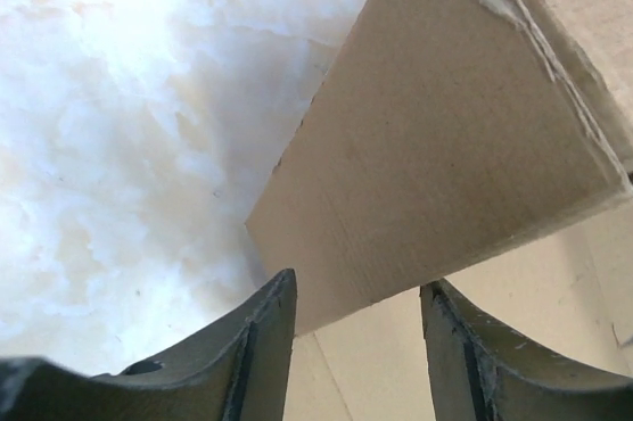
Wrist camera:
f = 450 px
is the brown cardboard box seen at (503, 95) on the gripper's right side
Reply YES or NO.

YES

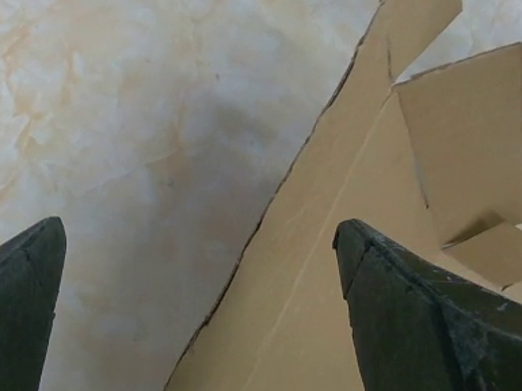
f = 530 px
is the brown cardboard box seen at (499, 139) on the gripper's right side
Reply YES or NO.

YES

